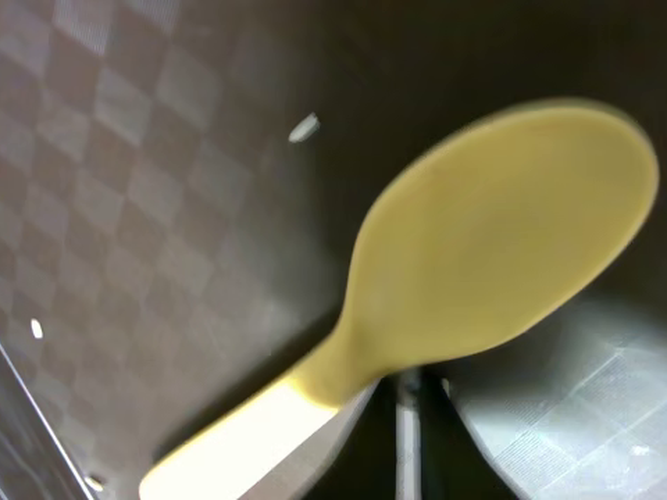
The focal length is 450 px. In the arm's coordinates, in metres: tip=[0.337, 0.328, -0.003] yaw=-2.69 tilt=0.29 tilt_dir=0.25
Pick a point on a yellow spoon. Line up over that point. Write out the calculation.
Yellow spoon: pixel (510, 213)
Spot straight below the gripper: (405, 397)
Offset right in the image ≈ 0.019 m
Offset up in the image ≈ 0.046 m
Image right, in the arm's axes = (cos(yaw), sin(yaw)) = (cos(-2.69), sin(-2.69)) = (-0.900, -0.436)
Image up, in the arm's axes = (-sin(yaw), cos(yaw)) = (0.436, -0.900)
Move = offset right * image right + offset up * image up = 0.019 * (-0.900, -0.436) + 0.046 * (0.436, -0.900) = (0.003, -0.050) m
Goal = tip + move = (0.337, 0.328) + (0.003, -0.050) = (0.340, 0.278) m
Distance to move = sqrt(0.003^2 + (-0.050)^2) = 0.050 m
Lined up already (within 0.02 m)? 0.050 >= 0.02, so no
